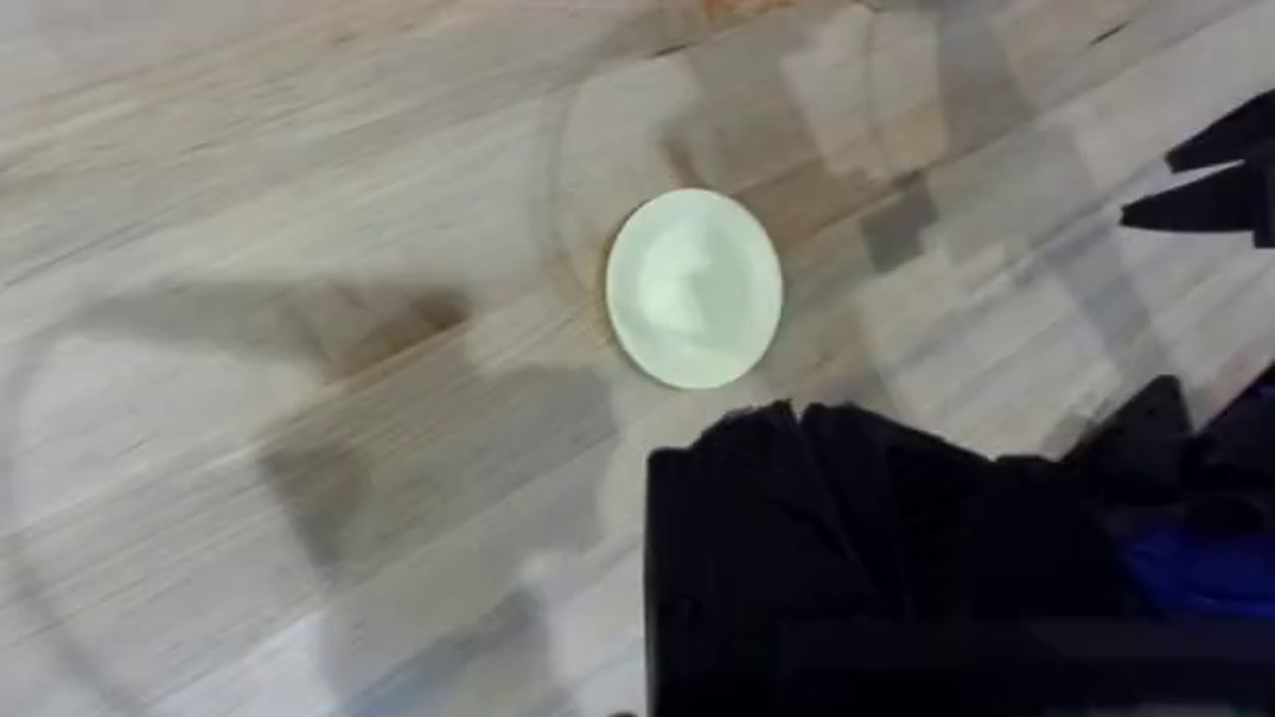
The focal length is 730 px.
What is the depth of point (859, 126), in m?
0.48
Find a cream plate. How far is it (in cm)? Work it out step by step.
Pixel: (692, 267)
Opposite edges: (694, 190), (694, 387)
Size in the image = 387 - 190 = 197 px
True size ≈ 11.4 cm
Distance from the camera = focal length · true size / size in the image = 730 · 11.4 / 197 = 42.2 cm
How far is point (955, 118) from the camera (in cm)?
51.3
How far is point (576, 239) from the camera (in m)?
0.40
